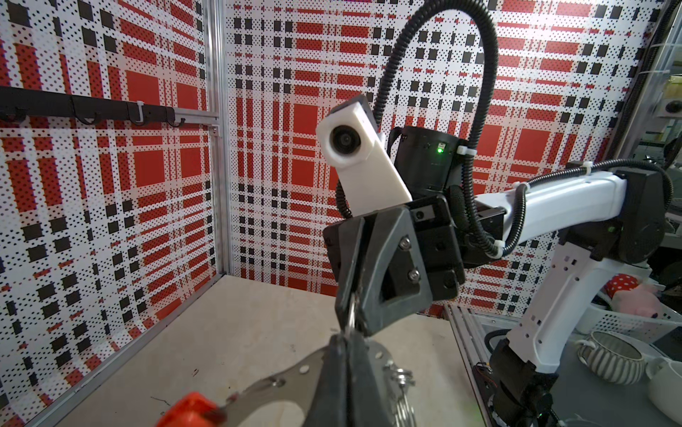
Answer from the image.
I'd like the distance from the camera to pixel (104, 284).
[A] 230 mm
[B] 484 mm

[B] 484 mm

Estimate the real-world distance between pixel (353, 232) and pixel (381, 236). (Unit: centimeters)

2.2 cm

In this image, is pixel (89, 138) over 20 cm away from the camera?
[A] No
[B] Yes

[B] Yes

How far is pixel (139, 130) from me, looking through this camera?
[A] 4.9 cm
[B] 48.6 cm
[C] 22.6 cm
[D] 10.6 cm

[B] 48.6 cm

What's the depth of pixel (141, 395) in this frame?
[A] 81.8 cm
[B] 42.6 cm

[B] 42.6 cm

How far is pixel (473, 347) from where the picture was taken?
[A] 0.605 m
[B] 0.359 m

[A] 0.605 m

